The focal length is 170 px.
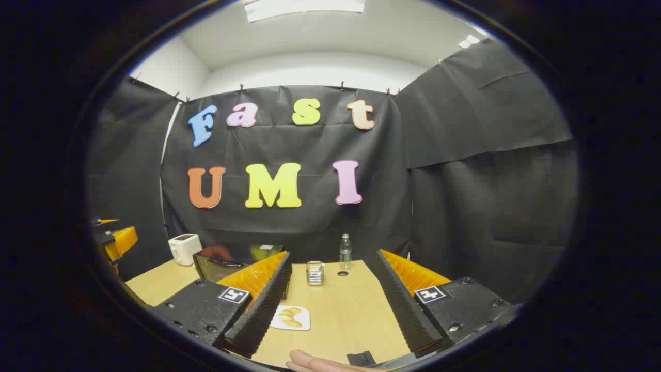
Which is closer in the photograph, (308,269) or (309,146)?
(308,269)

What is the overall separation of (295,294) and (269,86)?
1596 millimetres

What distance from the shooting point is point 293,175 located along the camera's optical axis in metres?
1.034

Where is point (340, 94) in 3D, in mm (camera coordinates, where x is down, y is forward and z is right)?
(-868, 1136, 74)

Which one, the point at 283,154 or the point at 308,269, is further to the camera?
the point at 283,154

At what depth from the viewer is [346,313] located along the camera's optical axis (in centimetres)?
41.5

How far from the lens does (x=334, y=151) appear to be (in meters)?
1.075

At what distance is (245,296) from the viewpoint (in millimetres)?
64

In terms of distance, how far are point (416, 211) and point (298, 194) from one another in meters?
0.764

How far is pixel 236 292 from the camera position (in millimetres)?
66

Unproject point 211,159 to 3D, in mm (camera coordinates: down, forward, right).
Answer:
(-247, 942, -850)

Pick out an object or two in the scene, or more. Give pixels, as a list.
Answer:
- small white plate (304,323)

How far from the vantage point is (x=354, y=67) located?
1252 mm

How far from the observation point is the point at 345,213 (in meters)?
1.027

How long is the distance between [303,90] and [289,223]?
1.143 meters

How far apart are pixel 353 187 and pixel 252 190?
2.140 feet

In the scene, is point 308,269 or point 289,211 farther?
point 289,211

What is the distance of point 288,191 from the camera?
101.6 centimetres
